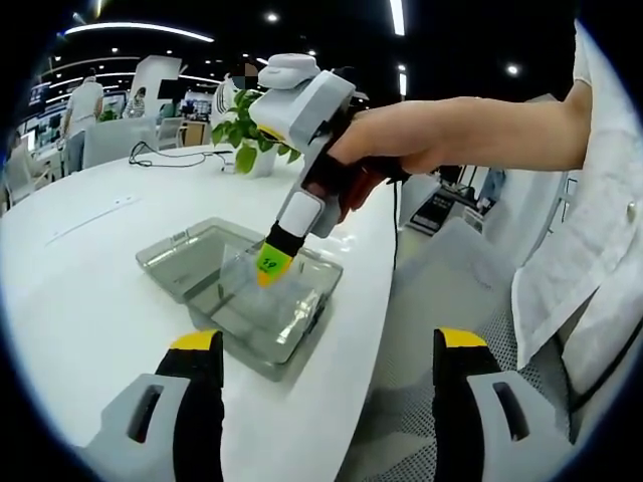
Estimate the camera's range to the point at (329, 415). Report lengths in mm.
Approximately 144 mm.

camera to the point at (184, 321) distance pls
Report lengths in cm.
Approximately 18.3 cm.

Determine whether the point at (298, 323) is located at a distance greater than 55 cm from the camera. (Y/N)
N.

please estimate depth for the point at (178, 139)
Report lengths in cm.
Approximately 220.7 cm.

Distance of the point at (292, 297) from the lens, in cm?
Approximately 26.7 cm.

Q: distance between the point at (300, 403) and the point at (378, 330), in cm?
Approximately 14.0 cm.

